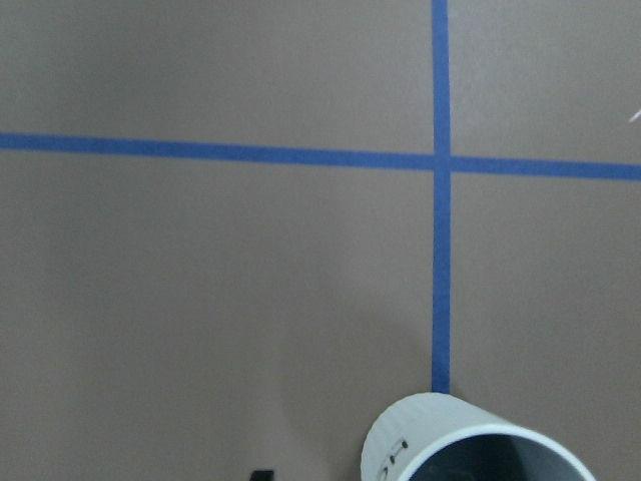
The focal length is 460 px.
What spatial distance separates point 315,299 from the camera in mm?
260

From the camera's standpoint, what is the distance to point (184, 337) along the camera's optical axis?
0.256m

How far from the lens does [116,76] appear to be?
0.281 metres

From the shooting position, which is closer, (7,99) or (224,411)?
(224,411)

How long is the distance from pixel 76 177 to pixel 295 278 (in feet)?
0.463

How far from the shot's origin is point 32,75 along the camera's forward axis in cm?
28.0

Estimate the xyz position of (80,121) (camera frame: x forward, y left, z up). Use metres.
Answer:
(0.276, 0.144, 0.070)

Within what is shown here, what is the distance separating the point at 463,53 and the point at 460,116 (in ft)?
0.136

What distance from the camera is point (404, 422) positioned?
206mm

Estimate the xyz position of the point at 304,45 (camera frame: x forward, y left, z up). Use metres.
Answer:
(0.285, 0.010, 0.119)

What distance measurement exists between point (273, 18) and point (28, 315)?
0.226 m

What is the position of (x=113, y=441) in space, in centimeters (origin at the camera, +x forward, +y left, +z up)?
(24.7, 11.1, -10.8)

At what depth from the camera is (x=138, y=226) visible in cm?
26.6

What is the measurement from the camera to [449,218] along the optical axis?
0.268 m

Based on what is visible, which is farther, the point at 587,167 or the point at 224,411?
the point at 587,167

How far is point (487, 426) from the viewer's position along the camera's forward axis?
6.45 inches

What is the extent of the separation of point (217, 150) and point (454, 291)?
0.159m

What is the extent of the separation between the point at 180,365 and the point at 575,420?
0.216 m

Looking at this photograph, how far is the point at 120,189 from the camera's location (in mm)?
269

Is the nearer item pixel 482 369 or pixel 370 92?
pixel 482 369

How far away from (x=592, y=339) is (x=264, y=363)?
7.17 inches
